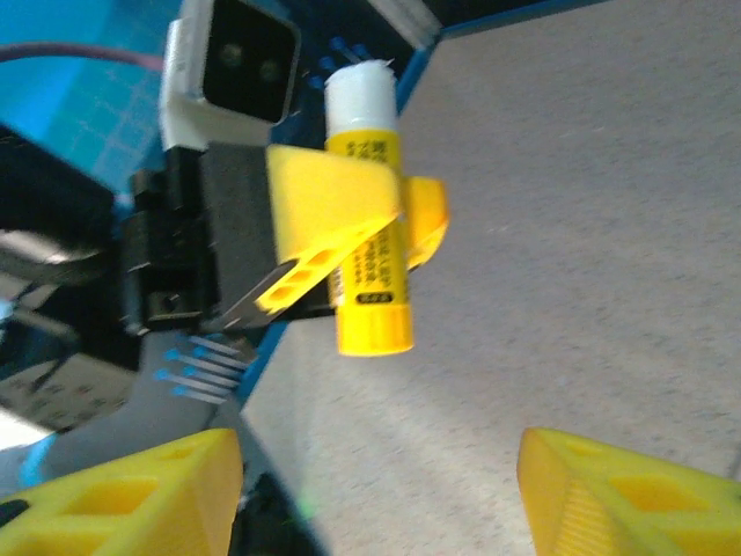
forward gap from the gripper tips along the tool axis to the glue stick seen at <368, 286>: 6 cm.
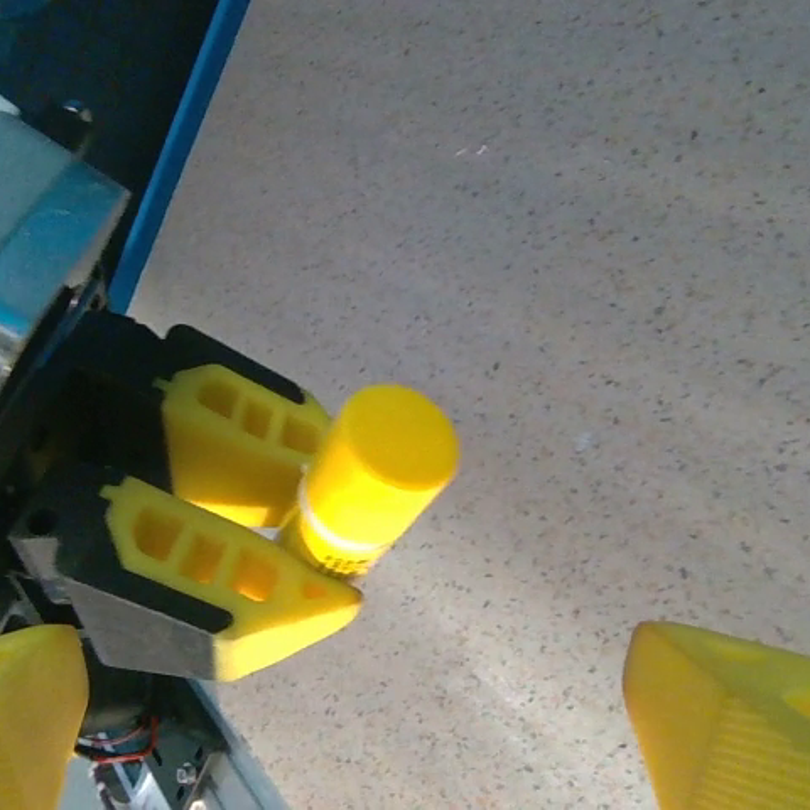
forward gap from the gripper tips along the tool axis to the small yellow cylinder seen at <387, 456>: 4 cm.
